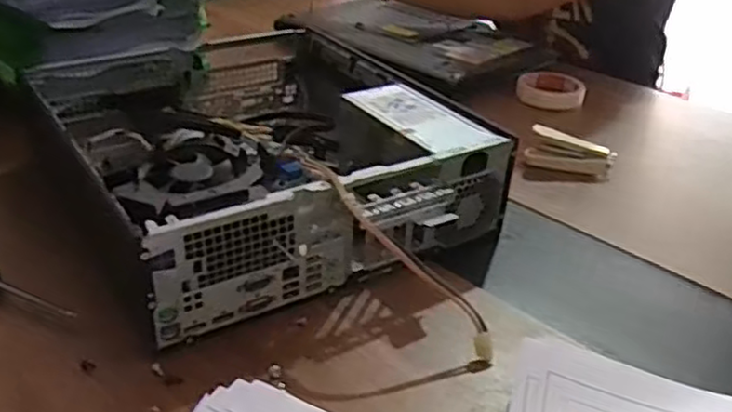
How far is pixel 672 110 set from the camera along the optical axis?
99.2cm

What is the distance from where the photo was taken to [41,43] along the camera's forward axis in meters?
0.823

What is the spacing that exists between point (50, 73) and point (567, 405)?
23.09 inches

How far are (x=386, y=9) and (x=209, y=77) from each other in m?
0.447

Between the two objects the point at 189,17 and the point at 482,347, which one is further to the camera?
the point at 189,17

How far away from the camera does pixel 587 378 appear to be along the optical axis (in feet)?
1.549

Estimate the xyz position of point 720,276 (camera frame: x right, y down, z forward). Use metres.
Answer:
(0.344, 0.069, 0.674)

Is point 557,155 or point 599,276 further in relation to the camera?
point 557,155

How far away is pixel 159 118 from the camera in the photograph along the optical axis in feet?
2.582

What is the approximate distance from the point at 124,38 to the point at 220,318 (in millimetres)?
505

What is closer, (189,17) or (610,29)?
(189,17)

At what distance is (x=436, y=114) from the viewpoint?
0.643 meters

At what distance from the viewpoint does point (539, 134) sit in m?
0.765

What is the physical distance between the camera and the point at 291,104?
2.901 feet

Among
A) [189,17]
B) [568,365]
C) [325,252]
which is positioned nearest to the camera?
[568,365]

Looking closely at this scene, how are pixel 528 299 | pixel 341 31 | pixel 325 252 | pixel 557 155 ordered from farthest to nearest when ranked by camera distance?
pixel 341 31, pixel 557 155, pixel 528 299, pixel 325 252

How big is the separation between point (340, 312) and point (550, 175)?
33.1 cm

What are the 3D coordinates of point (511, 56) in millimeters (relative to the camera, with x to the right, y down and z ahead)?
(203, -209, 983)

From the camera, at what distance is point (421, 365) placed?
1.624 ft

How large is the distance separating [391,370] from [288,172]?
278mm

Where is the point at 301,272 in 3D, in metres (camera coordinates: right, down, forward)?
(-0.049, 0.051, 0.529)

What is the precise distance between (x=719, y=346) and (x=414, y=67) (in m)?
0.520

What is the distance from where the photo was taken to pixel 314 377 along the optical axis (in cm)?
47.6
